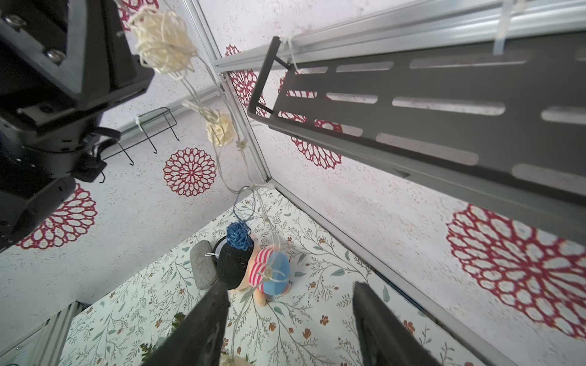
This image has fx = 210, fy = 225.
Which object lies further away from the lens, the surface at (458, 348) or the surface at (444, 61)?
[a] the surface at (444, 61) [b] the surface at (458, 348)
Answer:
[b] the surface at (458, 348)
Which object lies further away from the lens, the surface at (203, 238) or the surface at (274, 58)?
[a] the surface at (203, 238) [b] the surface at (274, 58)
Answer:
[a] the surface at (203, 238)
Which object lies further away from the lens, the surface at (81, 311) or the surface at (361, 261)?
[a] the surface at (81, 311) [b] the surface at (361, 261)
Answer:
[a] the surface at (81, 311)
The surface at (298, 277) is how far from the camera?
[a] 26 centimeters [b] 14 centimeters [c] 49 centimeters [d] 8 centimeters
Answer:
[c] 49 centimeters
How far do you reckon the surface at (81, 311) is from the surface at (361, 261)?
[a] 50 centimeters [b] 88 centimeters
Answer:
[b] 88 centimeters
